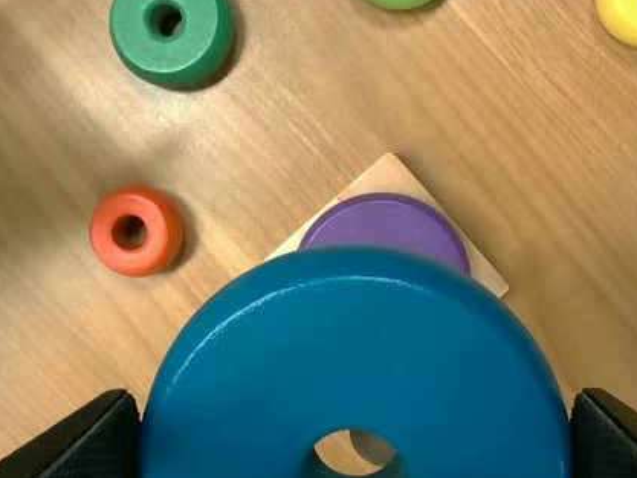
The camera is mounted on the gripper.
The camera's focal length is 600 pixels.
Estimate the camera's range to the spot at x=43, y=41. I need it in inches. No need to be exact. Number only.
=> 12
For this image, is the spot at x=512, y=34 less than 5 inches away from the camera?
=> no
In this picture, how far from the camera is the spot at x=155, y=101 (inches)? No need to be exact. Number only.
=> 12
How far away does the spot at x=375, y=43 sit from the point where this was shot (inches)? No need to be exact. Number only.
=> 11
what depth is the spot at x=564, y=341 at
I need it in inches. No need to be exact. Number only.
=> 11
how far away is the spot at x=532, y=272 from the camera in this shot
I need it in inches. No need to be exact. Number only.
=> 11
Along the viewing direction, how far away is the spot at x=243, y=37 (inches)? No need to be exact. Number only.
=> 11
